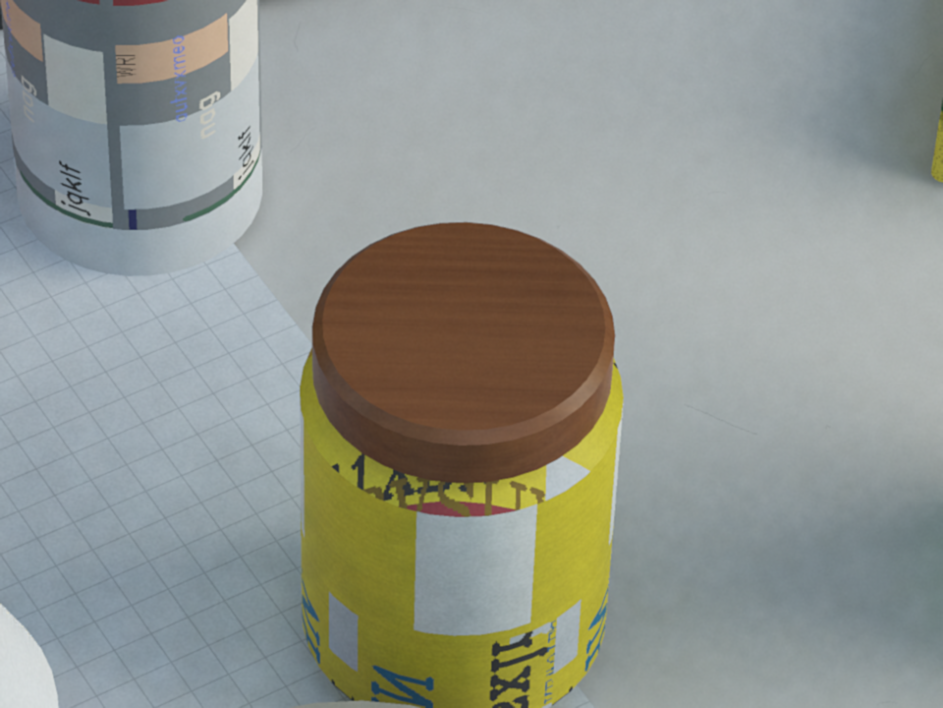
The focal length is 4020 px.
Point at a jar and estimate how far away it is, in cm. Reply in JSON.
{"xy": [459, 470], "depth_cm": 76.2}
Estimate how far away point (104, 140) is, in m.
0.879
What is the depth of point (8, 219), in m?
0.921
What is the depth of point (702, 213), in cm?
93.2
